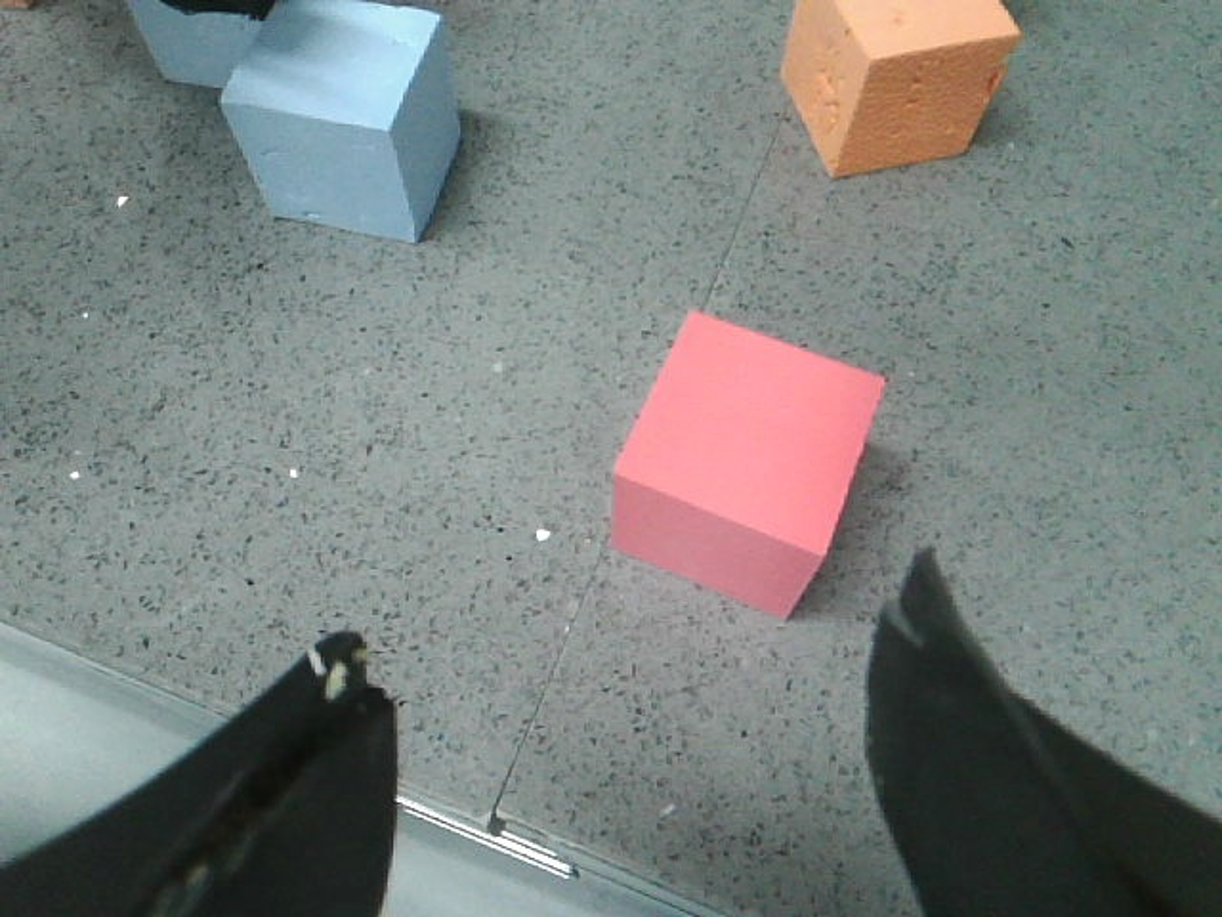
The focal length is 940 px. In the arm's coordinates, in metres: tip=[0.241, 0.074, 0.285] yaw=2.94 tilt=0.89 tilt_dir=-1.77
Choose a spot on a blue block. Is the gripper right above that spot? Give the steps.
Blue block: at (337, 104)
Spot straight below the gripper: (632, 863)
Offset right in the picture ~ -0.095 m
Offset up in the picture ~ 0.232 m
Picture right, in the arm's axes = (cos(yaw), sin(yaw)) = (cos(2.94), sin(2.94)) = (-0.980, 0.200)
Picture up, in the arm's axes = (-sin(yaw), cos(yaw)) = (-0.200, -0.980)
Move = offset right * picture right + offset up * picture up = -0.095 * (-0.980, 0.200) + 0.232 * (-0.200, -0.980) = (0.047, -0.246) m
Goal = tip + move = (0.241, 0.074) + (0.047, -0.246) = (0.288, -0.172) m
Distance to move = sqrt(0.047**2 + (-0.246)**2) = 0.250 m
Lined up (within 0.02 m)? 0.250 >= 0.02, so no
